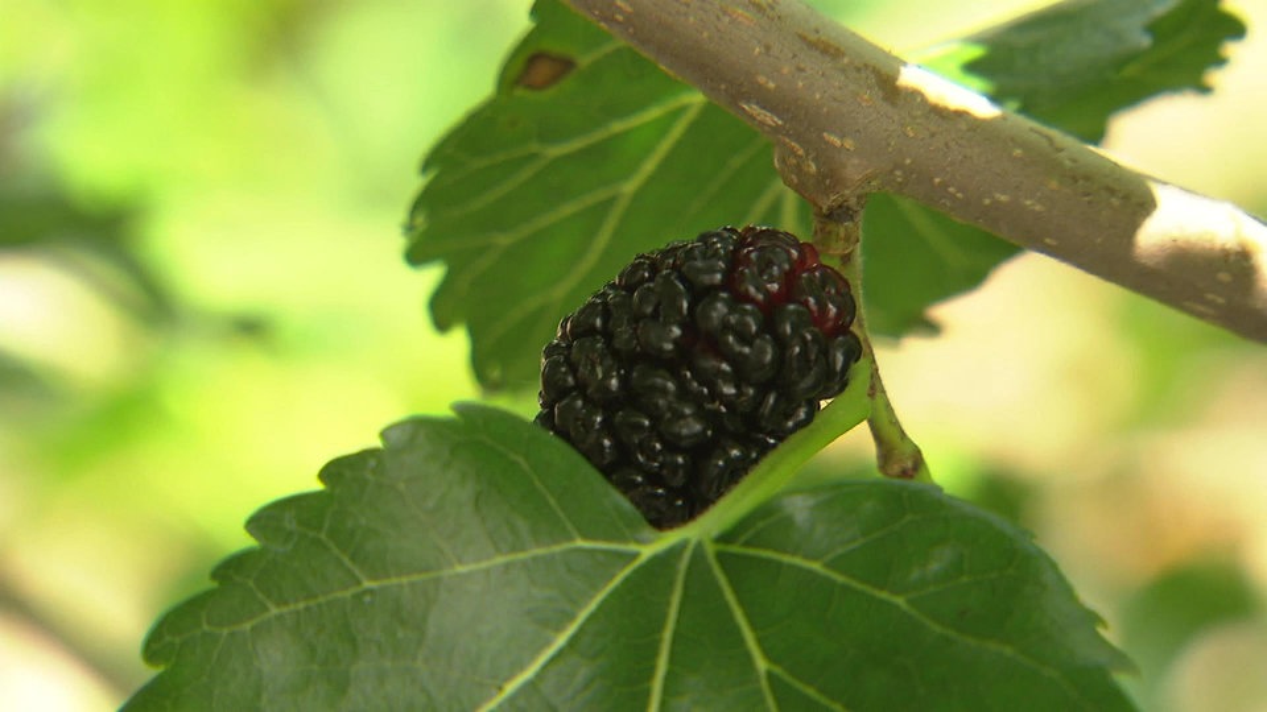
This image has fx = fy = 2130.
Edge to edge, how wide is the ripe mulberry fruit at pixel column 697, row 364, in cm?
1.4 centimeters, roughly.
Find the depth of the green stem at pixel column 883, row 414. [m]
I'd say 0.134 meters.
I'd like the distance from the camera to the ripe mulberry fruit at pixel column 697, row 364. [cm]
Looks like 13.2 centimeters.
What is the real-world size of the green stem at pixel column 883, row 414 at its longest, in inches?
Roughly 0.7 inches.
